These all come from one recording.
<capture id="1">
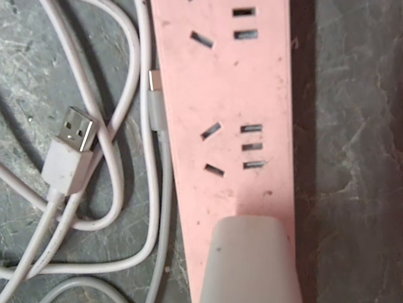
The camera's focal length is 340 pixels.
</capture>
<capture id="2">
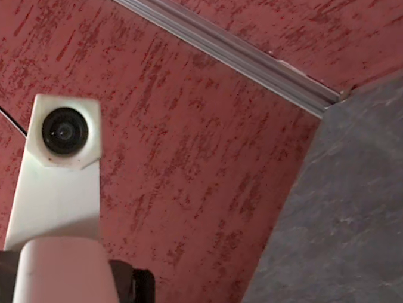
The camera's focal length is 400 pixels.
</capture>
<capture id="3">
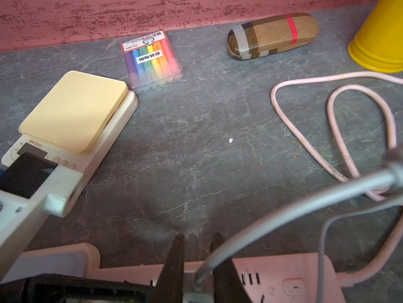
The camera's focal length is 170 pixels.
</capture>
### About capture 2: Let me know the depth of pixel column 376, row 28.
Close to 658 mm.

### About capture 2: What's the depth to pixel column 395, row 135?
The depth is 602 mm.

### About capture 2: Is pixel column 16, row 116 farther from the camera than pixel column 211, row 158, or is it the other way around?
Farther: pixel column 211, row 158

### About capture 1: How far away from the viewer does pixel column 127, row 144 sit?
Maybe 153 mm.

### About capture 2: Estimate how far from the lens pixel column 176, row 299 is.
Approximately 695 mm.

